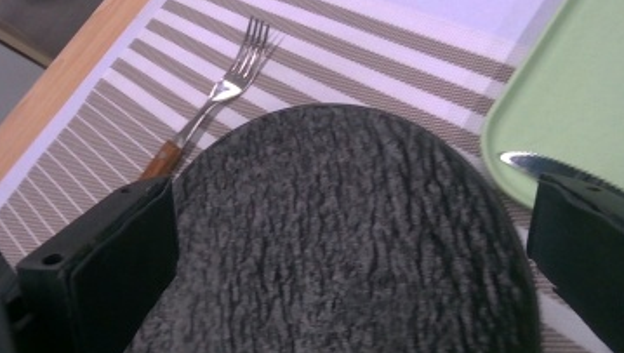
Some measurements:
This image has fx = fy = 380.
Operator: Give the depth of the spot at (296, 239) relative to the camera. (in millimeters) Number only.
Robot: 207
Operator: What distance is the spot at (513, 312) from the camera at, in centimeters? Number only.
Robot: 15.5
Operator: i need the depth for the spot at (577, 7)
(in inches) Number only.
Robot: 7.9
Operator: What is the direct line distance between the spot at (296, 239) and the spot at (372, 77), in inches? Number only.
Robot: 4.3
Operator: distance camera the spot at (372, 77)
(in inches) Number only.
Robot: 9.2
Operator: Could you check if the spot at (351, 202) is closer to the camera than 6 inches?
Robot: Nope.
